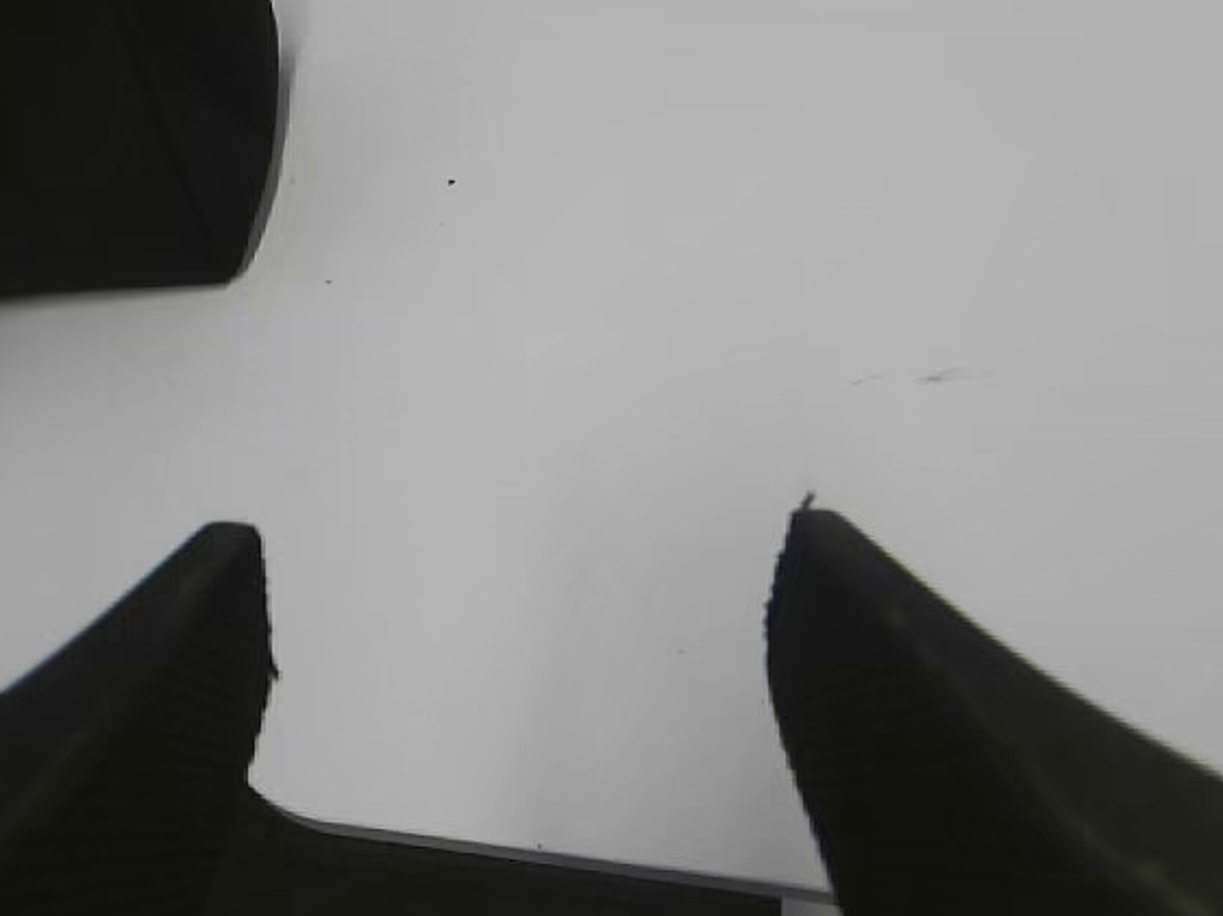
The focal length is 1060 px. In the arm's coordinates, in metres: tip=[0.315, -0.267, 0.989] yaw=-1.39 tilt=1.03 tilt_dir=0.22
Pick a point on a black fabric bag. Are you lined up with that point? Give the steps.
Black fabric bag: pixel (83, 66)
Going straight down, the gripper lands at: (560, 906)
Gap right in the picture ≈ -0.142 m
Gap up in the picture ≈ 0.231 m
Picture right, in the arm's axes = (cos(yaw), sin(yaw)) = (cos(-1.39), sin(-1.39)) = (0.180, -0.984)
Picture up, in the arm's axes = (-sin(yaw), cos(yaw)) = (0.984, 0.180)
Move = gap right × picture right + gap up × picture up = -0.142 × (0.180, -0.984) + 0.231 × (0.984, 0.180) = (0.202, 0.181) m
Target = tip + move = (0.315, -0.267) + (0.202, 0.181) = (0.517, -0.086) m
Distance to move = √(0.202² + 0.181²) = 0.271 m
Lined up (within 0.02 m)? 0.271 ≥ 0.02, so no
